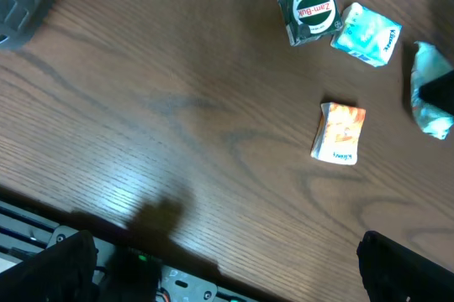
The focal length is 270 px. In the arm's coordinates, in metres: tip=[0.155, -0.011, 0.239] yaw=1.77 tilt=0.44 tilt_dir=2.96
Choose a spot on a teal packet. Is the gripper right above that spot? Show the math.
Teal packet: pixel (367, 37)
Where the gripper would land: (189, 167)
Error right in the picture: about 0.218 m
Error up in the picture: about 0.165 m
Picture right, in the arm's axes = (cos(yaw), sin(yaw)) = (cos(1.77), sin(1.77)) = (-0.198, 0.980)
Picture up, in the arm's axes = (-sin(yaw), cos(yaw)) = (-0.980, -0.198)
Move = error right * picture right + error up * picture up = 0.218 * (-0.198, 0.980) + 0.165 * (-0.980, -0.198) = (-0.205, 0.181) m
New position = tip + move = (0.155, -0.011) + (-0.205, 0.181) = (-0.050, 0.170) m
Distance to move = sqrt((-0.205)^2 + 0.181^2) = 0.273 m
Lined up (within 0.02 m)? 0.273 >= 0.02, so no
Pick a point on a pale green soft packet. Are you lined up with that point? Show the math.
Pale green soft packet: pixel (435, 121)
Where the gripper would land: (189, 167)
Error right in the picture: about 0.289 m
Error up in the picture: about 0.061 m
Picture right, in the arm's axes = (cos(yaw), sin(yaw)) = (cos(1.77), sin(1.77)) = (-0.198, 0.980)
Picture up, in the arm's axes = (-sin(yaw), cos(yaw)) = (-0.980, -0.198)
Move = error right * picture right + error up * picture up = 0.289 * (-0.198, 0.980) + 0.061 * (-0.980, -0.198) = (-0.117, 0.271) m
New position = tip + move = (0.155, -0.011) + (-0.117, 0.271) = (0.038, 0.260) m
Distance to move = sqrt((-0.117)^2 + 0.271^2) = 0.295 m
Lined up (within 0.02 m)? 0.295 >= 0.02, so no
